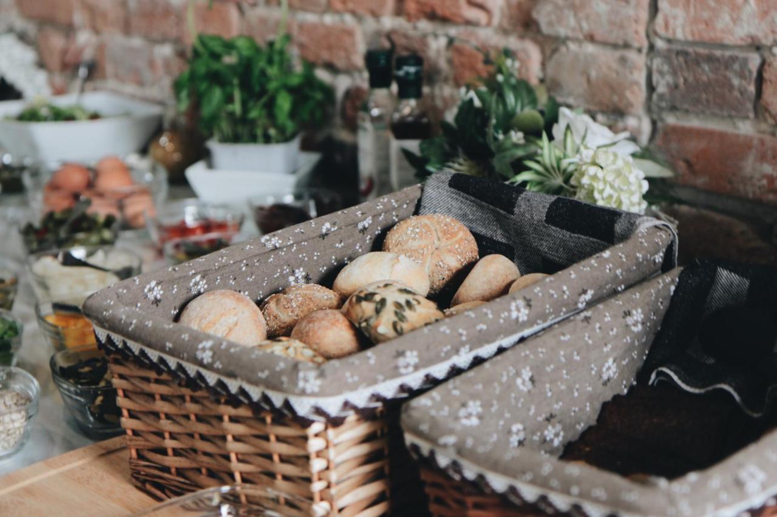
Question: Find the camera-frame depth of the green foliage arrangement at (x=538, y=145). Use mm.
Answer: 1342 millimetres.

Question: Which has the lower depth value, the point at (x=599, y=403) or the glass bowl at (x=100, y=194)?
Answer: The point at (x=599, y=403).

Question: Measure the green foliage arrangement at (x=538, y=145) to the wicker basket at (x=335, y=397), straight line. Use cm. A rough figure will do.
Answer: 49 centimetres.

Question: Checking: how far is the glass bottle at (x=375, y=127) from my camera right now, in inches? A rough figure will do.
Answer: 64 inches.

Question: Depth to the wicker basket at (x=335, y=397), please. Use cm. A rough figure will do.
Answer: 94 centimetres.

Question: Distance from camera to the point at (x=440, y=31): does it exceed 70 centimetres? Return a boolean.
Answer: True

